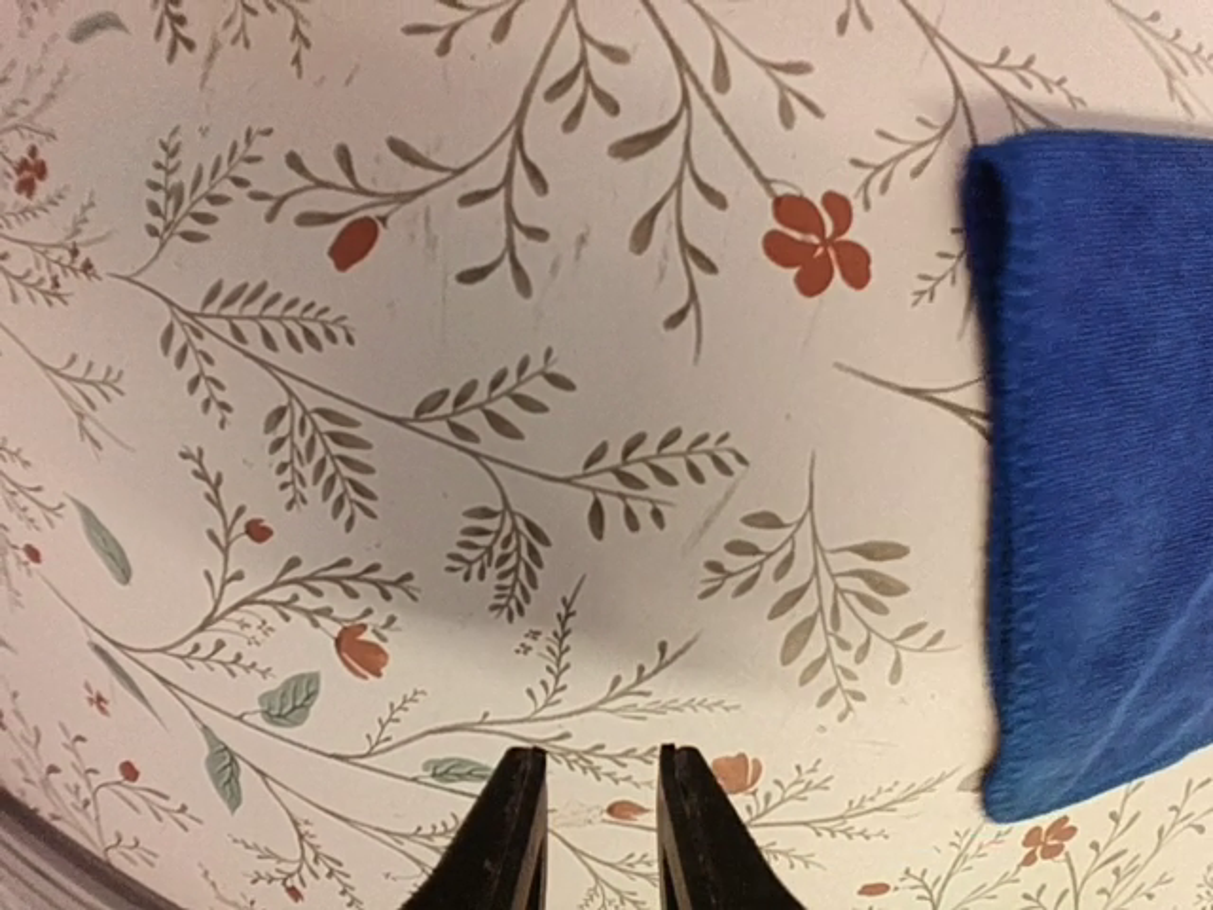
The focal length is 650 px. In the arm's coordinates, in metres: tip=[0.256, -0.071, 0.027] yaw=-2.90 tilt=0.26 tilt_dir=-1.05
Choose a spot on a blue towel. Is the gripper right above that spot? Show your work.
Blue towel: pixel (1088, 226)
Where the gripper would land: (612, 689)
Offset right in the picture: about 0.086 m
Offset up in the picture: about 0.089 m
Picture right, in the arm's axes = (cos(yaw), sin(yaw)) = (cos(-2.90), sin(-2.90)) = (-0.971, -0.239)
Picture up, in the arm's axes = (-sin(yaw), cos(yaw)) = (0.239, -0.971)
Move = offset right * picture right + offset up * picture up = 0.086 * (-0.971, -0.239) + 0.089 * (0.239, -0.971) = (-0.062, -0.107) m
New position = tip + move = (0.256, -0.071) + (-0.062, -0.107) = (0.194, -0.178) m
Length of the move = sqrt((-0.062)^2 + (-0.107)^2) = 0.124 m
Lined up (within 0.02 m)? 0.124 >= 0.02, so no
